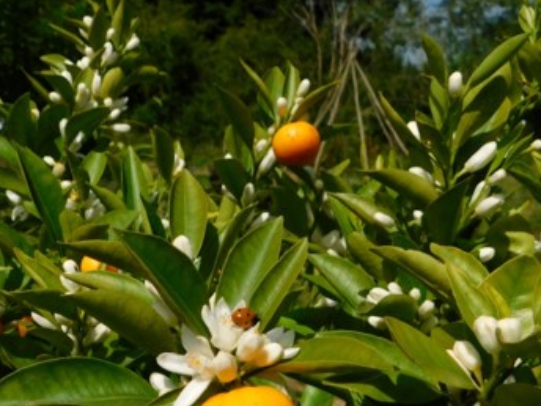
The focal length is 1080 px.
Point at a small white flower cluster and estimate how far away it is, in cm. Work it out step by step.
Position in the image: (224, 351)
Edges: (151, 380), (290, 331)
Size in the image = √((290 - 151)² + (380 - 331)²) = 147 px
Physical size ≈ 5.3 cm
Distance = focal length · physical size / size in the image = 1080 · 5.3 / 147 = 38.9 cm
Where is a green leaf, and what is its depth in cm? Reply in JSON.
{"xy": [66, 387], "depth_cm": 41.6}
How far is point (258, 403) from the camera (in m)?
0.369
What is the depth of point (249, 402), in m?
0.369
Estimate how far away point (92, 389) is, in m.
0.420
